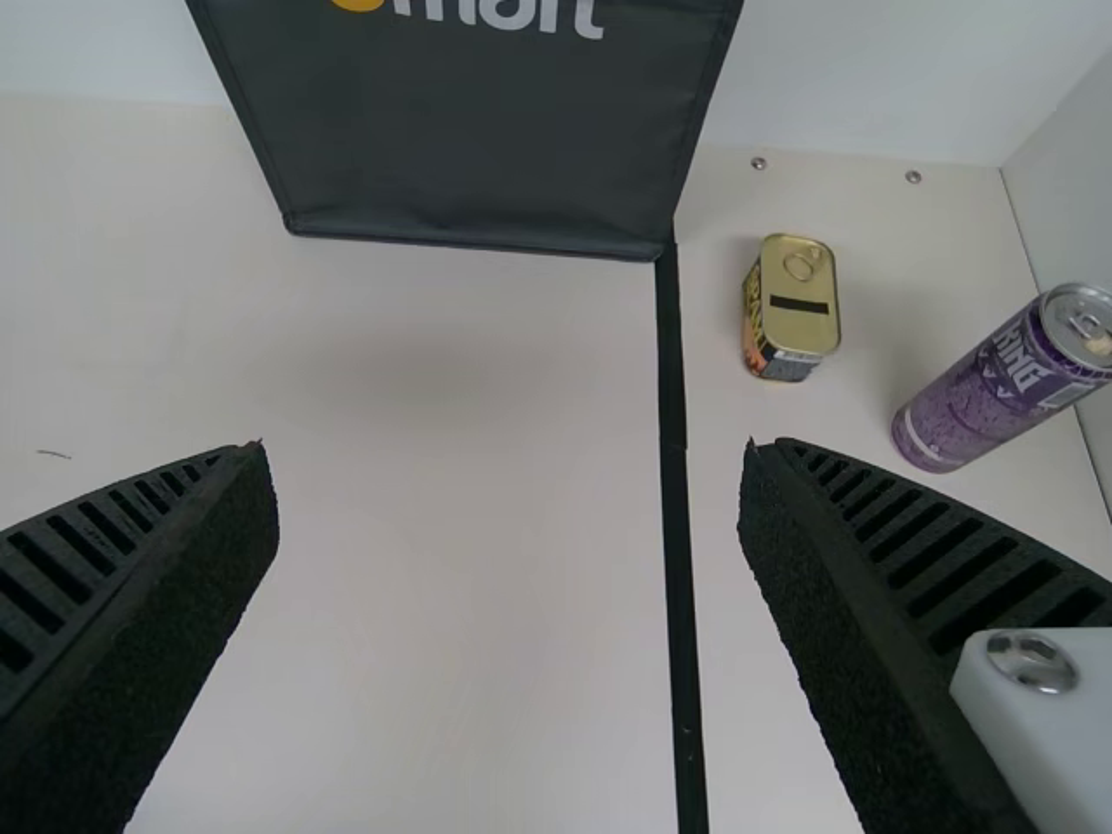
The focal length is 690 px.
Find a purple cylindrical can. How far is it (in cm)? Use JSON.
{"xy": [1048, 357], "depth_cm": 35.8}
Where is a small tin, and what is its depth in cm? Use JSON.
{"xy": [793, 325], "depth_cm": 47.3}
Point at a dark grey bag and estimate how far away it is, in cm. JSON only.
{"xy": [530, 125], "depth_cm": 43.4}
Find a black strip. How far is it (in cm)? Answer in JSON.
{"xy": [669, 339], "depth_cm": 51.4}
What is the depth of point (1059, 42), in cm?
51.8
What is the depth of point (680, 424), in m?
0.484
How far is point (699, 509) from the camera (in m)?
0.458
